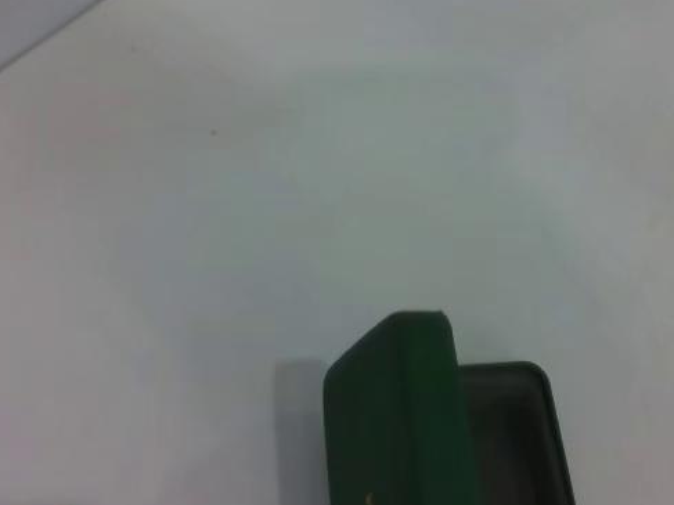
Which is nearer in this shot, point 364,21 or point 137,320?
point 137,320

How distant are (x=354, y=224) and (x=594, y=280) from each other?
0.10m

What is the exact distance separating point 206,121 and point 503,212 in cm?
12.3

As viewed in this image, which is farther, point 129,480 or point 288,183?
point 288,183

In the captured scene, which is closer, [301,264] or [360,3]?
[301,264]

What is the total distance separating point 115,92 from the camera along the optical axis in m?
0.34

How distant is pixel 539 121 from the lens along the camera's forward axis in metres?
0.35

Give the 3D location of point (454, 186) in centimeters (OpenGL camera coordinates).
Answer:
(4.7, 2.7, -33.5)

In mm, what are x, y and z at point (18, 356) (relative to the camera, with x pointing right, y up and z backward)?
(-108, -35, -292)

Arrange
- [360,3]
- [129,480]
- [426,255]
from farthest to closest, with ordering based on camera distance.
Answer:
[360,3] > [426,255] > [129,480]

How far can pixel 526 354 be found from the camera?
309mm

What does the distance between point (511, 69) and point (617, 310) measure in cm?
11.3

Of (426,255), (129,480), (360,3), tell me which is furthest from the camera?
(360,3)

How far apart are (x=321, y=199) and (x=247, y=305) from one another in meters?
0.05

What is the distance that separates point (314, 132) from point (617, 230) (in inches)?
5.00

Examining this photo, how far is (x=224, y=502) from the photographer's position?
10.97 inches

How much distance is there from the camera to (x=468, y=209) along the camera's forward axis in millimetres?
332

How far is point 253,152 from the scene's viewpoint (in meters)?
0.33

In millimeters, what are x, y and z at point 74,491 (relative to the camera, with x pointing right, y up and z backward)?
(-84, -77, -276)

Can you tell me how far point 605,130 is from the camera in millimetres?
353

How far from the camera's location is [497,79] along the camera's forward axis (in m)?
0.36

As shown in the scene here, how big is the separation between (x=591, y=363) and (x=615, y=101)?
0.12 meters

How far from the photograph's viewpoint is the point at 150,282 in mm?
307
